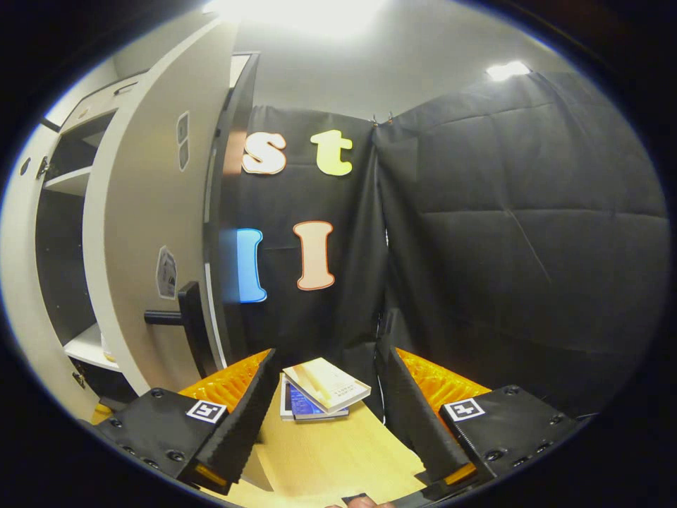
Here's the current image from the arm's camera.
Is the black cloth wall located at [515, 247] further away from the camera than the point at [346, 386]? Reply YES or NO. NO
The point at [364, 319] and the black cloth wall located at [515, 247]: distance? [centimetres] 69.7
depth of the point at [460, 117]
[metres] 0.552
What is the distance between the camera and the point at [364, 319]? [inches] 37.3
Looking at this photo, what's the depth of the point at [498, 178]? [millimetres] 469
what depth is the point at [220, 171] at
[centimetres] 27.2
